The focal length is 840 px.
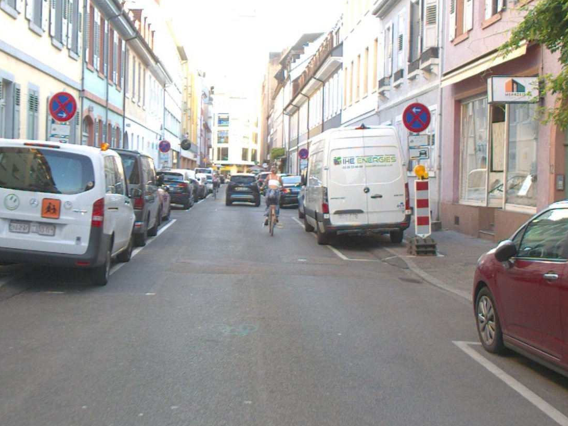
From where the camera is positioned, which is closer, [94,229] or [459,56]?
[94,229]

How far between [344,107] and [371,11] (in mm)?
9293

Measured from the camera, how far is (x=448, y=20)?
24584 mm

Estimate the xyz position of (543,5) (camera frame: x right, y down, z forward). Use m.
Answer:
(3.04, -2.33, 10.09)

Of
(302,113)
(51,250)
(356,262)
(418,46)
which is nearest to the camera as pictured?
(51,250)

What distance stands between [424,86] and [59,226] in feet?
61.3

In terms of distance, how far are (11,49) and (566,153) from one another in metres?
12.6

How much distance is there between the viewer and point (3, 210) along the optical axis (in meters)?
10.7

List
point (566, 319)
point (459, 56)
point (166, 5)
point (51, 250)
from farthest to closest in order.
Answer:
point (166, 5) > point (459, 56) > point (51, 250) > point (566, 319)

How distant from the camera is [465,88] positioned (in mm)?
22629

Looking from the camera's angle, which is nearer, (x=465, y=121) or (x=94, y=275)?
(x=94, y=275)

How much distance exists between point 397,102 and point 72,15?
40.7 ft

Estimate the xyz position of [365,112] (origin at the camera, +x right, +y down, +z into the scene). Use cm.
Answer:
(379, -450, 3972)

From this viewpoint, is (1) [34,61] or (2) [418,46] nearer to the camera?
(1) [34,61]

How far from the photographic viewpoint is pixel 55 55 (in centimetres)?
2475

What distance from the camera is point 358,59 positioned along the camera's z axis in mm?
42693

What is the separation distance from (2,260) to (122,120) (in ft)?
98.1

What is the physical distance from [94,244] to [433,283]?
5986 mm

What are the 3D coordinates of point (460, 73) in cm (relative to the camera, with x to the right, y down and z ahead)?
(447, -340, 2174)

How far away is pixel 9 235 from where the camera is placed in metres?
10.7

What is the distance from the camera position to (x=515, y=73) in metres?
18.7

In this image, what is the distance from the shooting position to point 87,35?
29716mm

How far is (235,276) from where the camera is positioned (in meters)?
13.4
